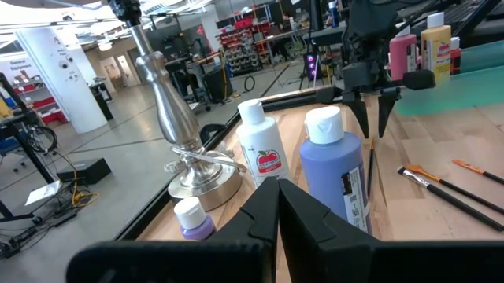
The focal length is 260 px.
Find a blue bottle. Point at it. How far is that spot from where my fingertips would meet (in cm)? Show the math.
Where the fingertips would meet: pixel (277, 188), depth ≈ 11.0 cm
Blue bottle: pixel (335, 168), depth ≈ 20.7 cm
Forward = object depth − fingertip depth = 20.7 − 11.0 = 9.7 cm
Right of the fingertips ≈ 5.5 cm
Down from the fingertips ≈ 0.1 cm
Straight-line distance = √(forward² + right² + down²) = √(9.7² + 5.5² + 0.1²) = 11.2 cm
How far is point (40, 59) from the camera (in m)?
3.51
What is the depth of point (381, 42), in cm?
37.1
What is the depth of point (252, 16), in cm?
423.2
